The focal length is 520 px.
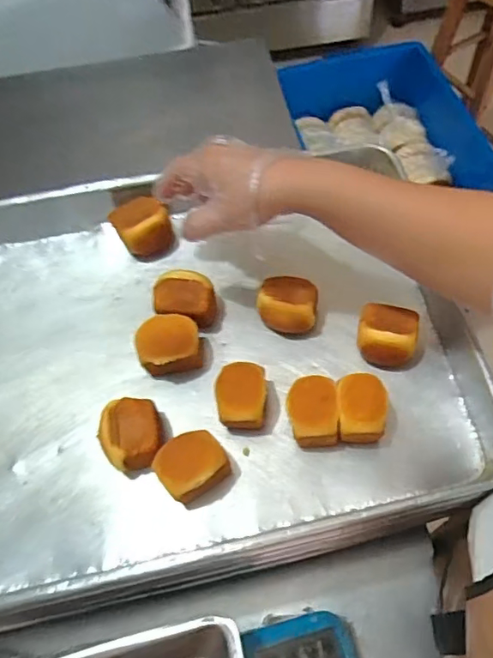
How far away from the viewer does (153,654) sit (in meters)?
0.390

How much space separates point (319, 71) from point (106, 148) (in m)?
0.704

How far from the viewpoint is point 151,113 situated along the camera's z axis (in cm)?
92.2

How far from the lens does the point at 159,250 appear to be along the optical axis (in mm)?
611

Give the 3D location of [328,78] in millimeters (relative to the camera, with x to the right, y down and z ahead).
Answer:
(218, -623, 1396)

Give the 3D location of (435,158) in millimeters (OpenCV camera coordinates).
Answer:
(472, -415, 1308)

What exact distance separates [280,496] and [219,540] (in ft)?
0.213

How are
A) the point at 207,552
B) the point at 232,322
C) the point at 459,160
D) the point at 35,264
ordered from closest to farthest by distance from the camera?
the point at 207,552 < the point at 232,322 < the point at 35,264 < the point at 459,160

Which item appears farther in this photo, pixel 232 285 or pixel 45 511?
pixel 232 285

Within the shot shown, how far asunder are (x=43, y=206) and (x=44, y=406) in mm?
222

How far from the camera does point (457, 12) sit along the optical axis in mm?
1418

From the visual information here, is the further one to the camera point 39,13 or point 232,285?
point 39,13

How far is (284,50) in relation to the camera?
7.076 feet

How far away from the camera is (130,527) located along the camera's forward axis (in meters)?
0.457

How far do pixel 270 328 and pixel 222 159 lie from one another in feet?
0.544

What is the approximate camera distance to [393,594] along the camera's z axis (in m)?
0.501

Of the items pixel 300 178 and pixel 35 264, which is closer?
pixel 300 178

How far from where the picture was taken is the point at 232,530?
0.442 m

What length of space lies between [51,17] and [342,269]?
91.8 centimetres

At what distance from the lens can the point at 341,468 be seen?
1.520 feet

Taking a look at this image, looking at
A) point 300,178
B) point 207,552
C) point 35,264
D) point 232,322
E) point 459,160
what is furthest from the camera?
point 459,160

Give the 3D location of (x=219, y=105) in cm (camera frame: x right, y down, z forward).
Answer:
(-3.7, -36.5, 94.0)

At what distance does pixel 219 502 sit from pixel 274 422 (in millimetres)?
91
